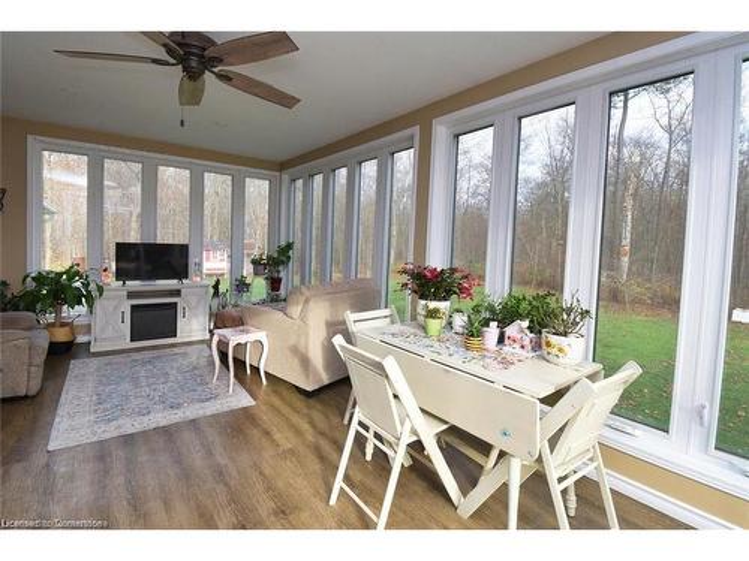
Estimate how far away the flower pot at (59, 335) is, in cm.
390.0
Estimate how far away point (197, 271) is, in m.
5.234
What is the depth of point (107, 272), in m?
4.512
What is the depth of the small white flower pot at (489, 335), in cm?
190.4
